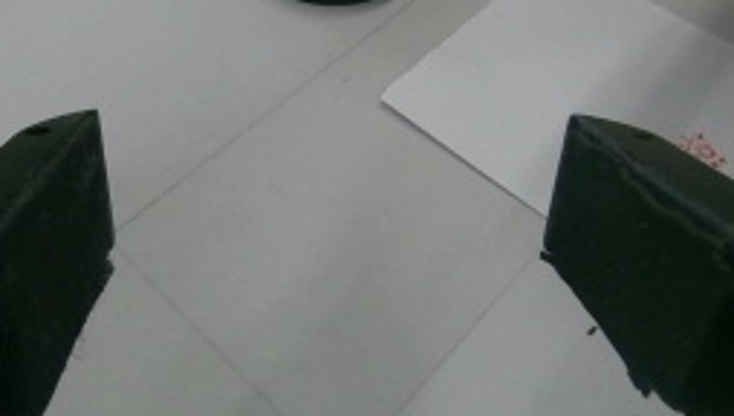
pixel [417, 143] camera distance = 20.4 cm
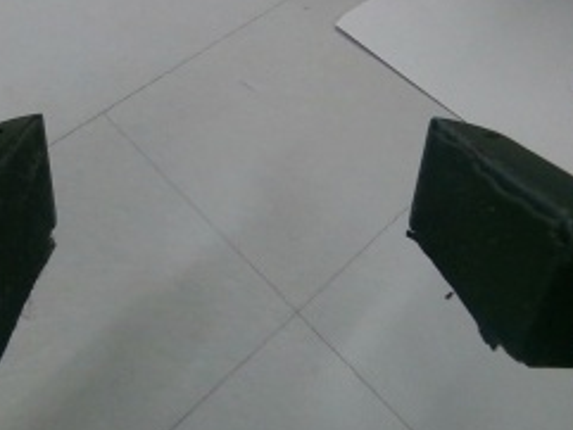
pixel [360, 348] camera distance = 14.7 cm
